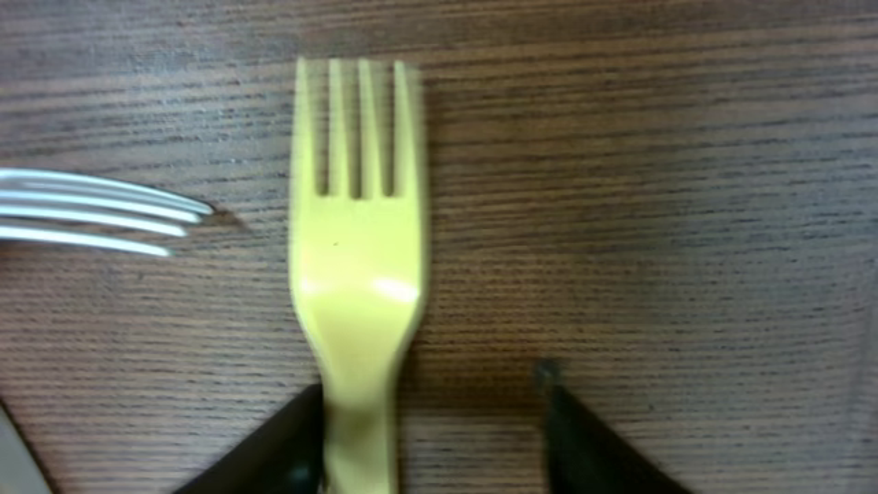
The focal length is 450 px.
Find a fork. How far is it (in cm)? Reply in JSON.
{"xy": [358, 228], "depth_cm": 8.7}
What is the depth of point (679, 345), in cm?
9.9
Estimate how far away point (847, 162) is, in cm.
9.1
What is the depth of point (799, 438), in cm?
10.4
